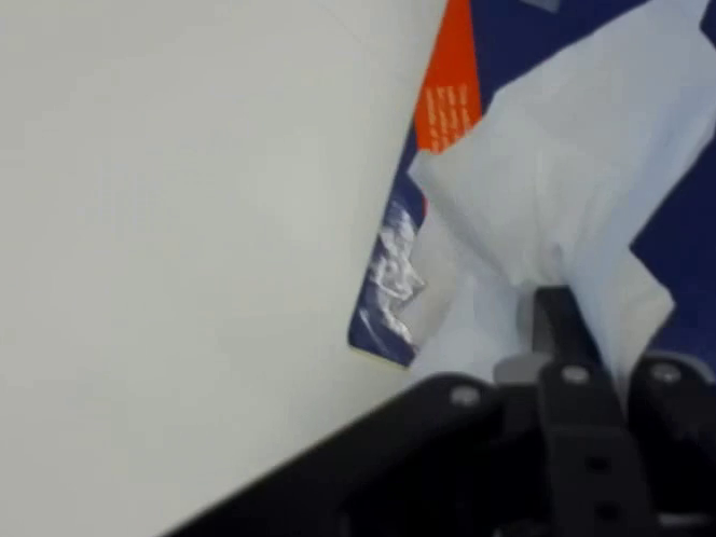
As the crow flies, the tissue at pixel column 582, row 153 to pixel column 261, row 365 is 0.22m.
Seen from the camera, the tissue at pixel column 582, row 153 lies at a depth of 0.16m.
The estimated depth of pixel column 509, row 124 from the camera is 0.17m.
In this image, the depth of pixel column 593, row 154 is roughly 0.16m.
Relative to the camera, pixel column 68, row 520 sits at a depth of 0.40m.
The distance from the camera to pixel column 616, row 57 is 0.17m.
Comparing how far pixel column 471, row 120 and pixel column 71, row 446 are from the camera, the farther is pixel column 71, row 446.
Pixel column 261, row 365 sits 0.36m from the camera.
